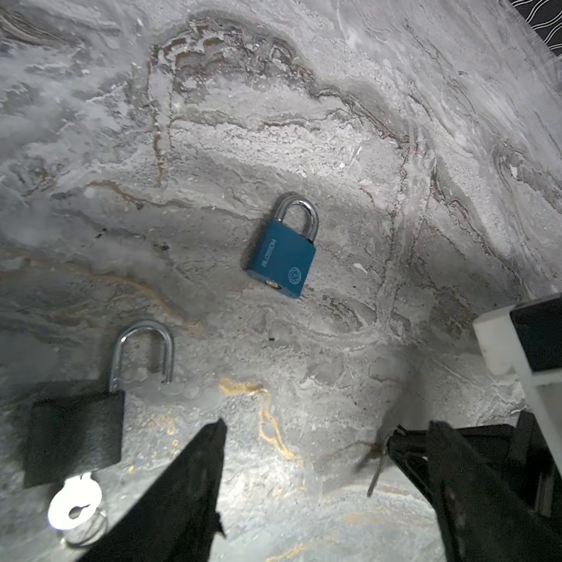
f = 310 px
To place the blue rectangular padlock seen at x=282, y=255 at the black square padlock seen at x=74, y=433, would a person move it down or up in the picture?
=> down
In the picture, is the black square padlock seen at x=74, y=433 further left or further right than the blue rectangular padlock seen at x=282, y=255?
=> left
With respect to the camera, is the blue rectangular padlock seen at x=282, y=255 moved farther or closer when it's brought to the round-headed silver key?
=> closer
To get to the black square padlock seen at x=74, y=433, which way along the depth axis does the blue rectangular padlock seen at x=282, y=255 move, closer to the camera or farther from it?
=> closer
